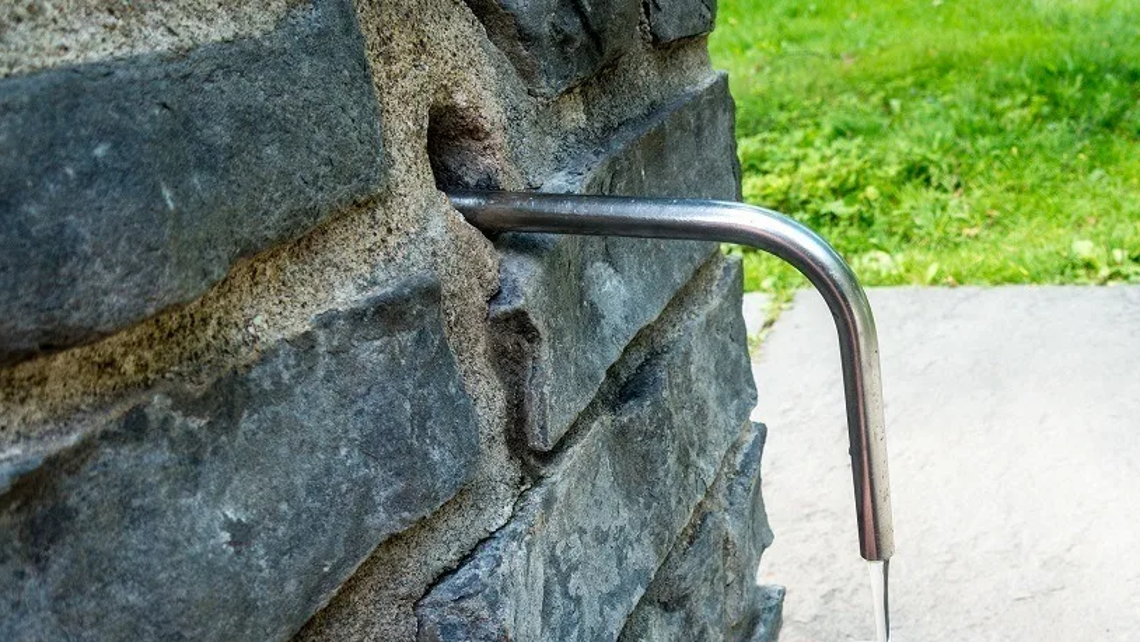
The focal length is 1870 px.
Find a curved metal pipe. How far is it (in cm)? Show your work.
Location: (752, 236)
Edges: (453, 192), (883, 418)
Apparent span = sqrt((883 - 453)**2 + (418 - 192)**2) = 486 px
Actual span ~ 21.7 cm
Distance from the camera = focal length * actual span / apparent span = 1870 * 21.7 / 486 = 83.5 cm
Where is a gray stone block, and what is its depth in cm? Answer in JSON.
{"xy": [1074, 538], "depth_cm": 166.8}
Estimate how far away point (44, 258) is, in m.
0.611
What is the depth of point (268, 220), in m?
0.704
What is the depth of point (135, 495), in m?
0.652
